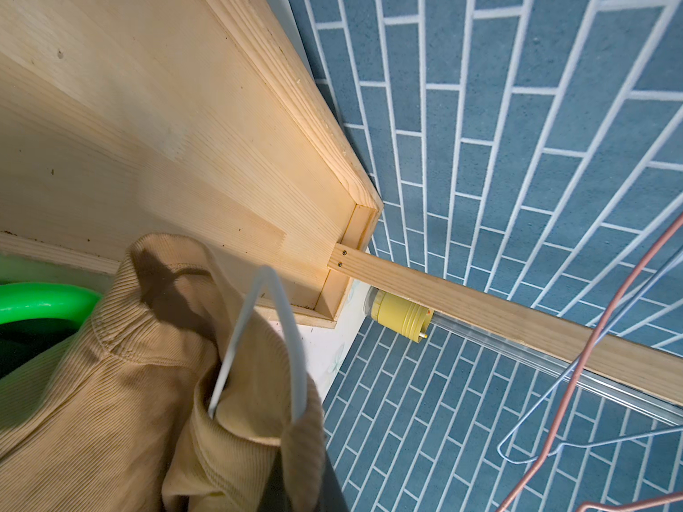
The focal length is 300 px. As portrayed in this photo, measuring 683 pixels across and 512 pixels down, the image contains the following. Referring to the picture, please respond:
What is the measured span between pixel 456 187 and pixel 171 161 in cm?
36.7

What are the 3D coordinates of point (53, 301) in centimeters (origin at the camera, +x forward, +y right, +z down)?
(13.1, -14.4, 2.1)

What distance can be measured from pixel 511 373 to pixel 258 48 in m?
0.853

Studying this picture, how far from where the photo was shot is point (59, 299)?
133mm

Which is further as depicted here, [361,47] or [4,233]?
[361,47]

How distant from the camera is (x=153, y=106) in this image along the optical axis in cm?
22.3

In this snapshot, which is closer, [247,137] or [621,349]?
[247,137]

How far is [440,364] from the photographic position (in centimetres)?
84.1

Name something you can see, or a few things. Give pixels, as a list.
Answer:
- wire hanger (293,338)

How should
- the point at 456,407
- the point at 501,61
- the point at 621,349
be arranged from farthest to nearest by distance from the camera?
the point at 456,407 > the point at 621,349 > the point at 501,61

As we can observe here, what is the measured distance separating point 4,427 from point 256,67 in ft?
0.990

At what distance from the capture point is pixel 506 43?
279 millimetres

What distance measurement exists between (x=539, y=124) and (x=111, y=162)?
0.381 metres

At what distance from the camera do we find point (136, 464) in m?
0.139

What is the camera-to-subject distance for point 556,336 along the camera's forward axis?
0.421 metres

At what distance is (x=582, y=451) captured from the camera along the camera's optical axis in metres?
0.703

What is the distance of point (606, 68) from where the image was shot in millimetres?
269

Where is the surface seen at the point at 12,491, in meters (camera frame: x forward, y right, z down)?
(0.107, -0.146, 0.098)
